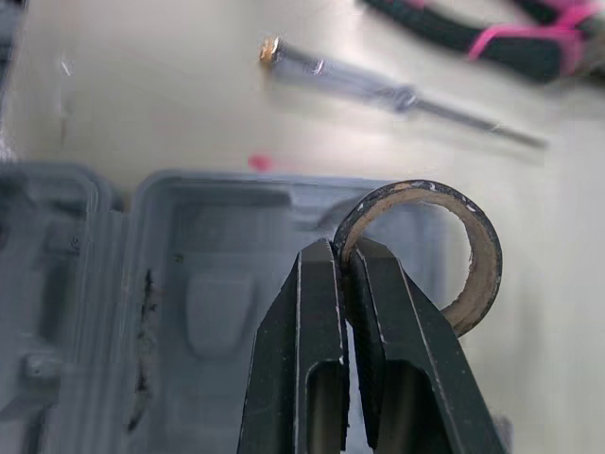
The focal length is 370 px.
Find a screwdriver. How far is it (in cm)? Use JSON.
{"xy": [338, 78], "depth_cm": 17.6}
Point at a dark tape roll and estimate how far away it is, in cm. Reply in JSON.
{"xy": [469, 307], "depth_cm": 8.5}
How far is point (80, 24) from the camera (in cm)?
18.2
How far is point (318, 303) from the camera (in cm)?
6.7
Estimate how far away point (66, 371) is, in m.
0.14
